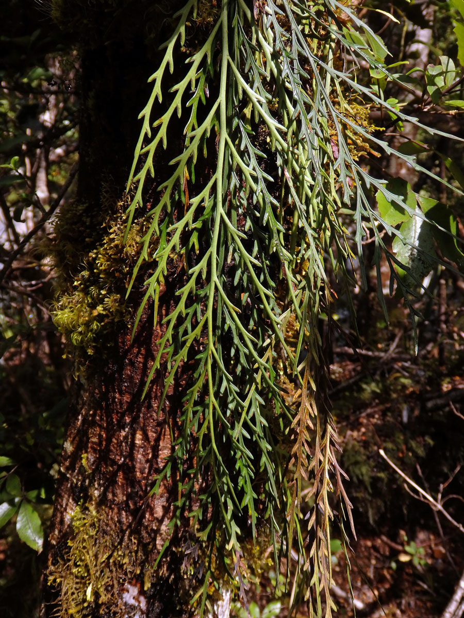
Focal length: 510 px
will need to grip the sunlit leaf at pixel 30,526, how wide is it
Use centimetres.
I'd say 3.5 centimetres.
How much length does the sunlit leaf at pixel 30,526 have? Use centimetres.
I'd put the sunlit leaf at pixel 30,526 at 6.9 centimetres.
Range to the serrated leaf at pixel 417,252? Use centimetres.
47.6 centimetres, roughly.
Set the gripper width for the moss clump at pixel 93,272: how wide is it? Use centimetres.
7.4 centimetres or so.
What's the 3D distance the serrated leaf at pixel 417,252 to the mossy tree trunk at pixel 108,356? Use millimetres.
approx 314 millimetres
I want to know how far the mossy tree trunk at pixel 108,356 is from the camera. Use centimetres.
Somewhere near 50.2 centimetres.
